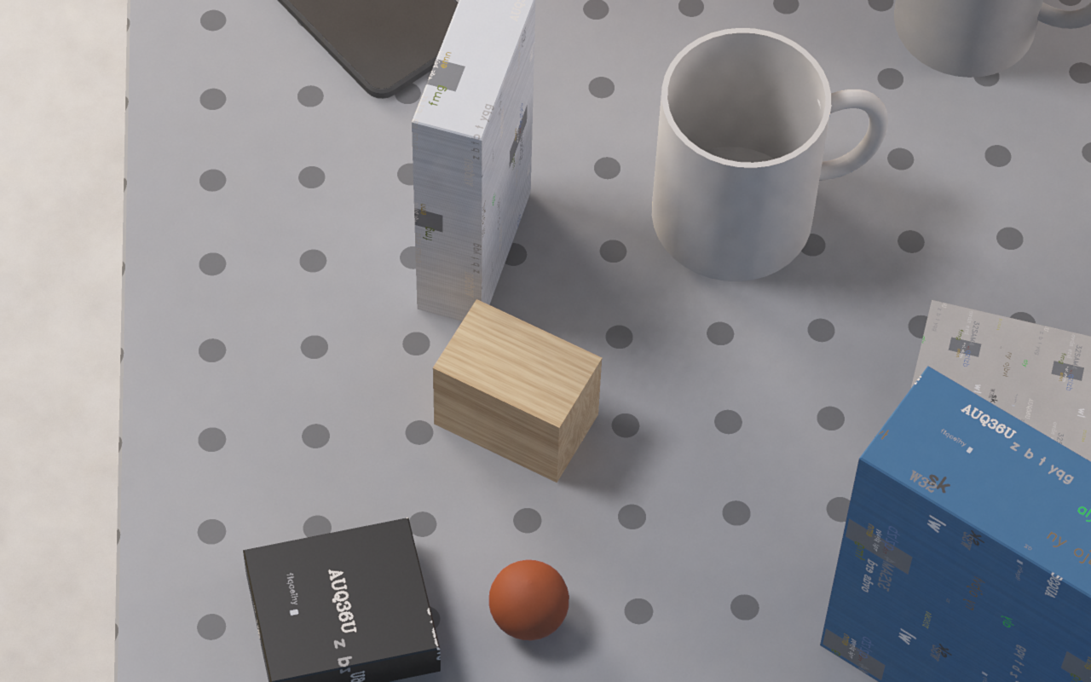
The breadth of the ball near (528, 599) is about 0.04 metres.
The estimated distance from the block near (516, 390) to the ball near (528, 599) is 0.11 metres.
